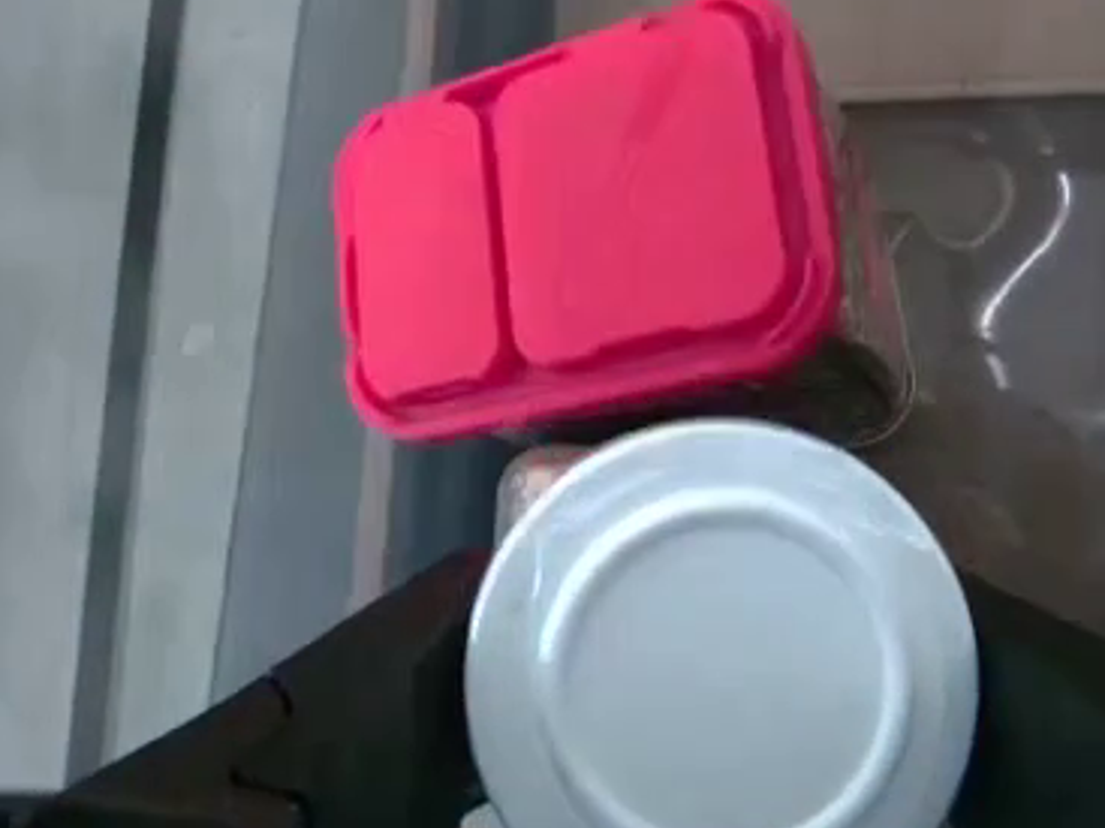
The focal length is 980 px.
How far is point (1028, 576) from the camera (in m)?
0.169
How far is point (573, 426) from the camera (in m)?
0.126
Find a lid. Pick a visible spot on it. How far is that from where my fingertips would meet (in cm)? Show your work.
Where the fingertips would meet: at (698, 595), depth ~ 11.0 cm
Lid: at (724, 684), depth ~ 8.5 cm
Forward = object depth - fingertip depth = 8.5 - 11.0 = -2.5 cm
Right of the fingertips ~ 0.0 cm
Down from the fingertips ~ 0.4 cm
Distance = sqrt(forward**2 + right**2 + down**2) = sqrt((-2.5)**2 + 0.0**2 + 0.4**2) = 2.5 cm
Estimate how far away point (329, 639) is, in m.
0.083
